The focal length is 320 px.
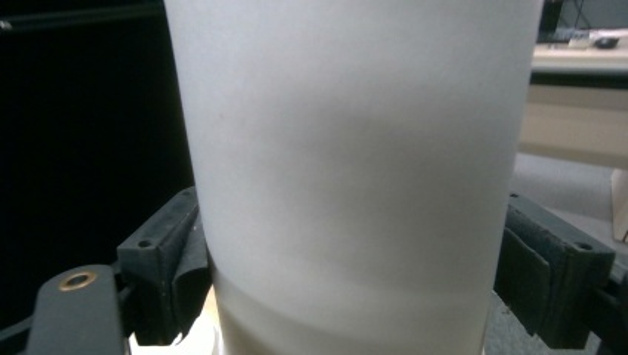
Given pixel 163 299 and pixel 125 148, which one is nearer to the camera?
pixel 163 299

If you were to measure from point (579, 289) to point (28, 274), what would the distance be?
1.094 metres

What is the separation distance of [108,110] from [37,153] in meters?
0.209

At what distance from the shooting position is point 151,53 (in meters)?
1.018

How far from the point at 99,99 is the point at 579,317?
1.107 metres

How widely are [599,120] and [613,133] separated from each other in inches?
2.15

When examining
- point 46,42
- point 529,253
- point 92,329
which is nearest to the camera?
point 92,329

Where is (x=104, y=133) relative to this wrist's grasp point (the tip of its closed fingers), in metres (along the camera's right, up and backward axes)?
(-0.615, 0.133, -0.816)

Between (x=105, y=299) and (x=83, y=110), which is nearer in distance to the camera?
(x=105, y=299)

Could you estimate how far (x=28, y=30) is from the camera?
2.561 ft

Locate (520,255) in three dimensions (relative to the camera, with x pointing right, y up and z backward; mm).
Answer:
(48, -18, -75)

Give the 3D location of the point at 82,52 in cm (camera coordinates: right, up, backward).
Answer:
(-63.2, 34.2, -87.3)

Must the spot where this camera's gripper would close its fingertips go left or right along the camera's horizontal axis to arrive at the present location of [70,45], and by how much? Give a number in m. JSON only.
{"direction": "left", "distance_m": 0.656}

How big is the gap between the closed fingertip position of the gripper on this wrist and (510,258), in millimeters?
54

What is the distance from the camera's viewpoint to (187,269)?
0.070 m

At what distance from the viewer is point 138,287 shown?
6.6 centimetres

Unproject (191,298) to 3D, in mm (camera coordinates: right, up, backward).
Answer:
(-27, -27, -71)

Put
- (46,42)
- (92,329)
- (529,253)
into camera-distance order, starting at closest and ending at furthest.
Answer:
1. (92,329)
2. (529,253)
3. (46,42)

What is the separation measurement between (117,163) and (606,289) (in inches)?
43.54

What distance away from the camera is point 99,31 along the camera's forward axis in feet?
2.961

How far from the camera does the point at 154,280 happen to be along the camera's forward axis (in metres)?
0.066

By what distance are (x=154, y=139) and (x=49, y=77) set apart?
30.7 cm

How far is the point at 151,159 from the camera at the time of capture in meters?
1.041

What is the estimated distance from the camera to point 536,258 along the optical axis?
7.0cm

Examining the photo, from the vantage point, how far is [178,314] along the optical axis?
6.9cm

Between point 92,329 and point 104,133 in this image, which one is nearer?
point 92,329

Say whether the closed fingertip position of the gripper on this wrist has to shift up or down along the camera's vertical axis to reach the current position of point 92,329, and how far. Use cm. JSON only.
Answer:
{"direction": "down", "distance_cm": 1.8}
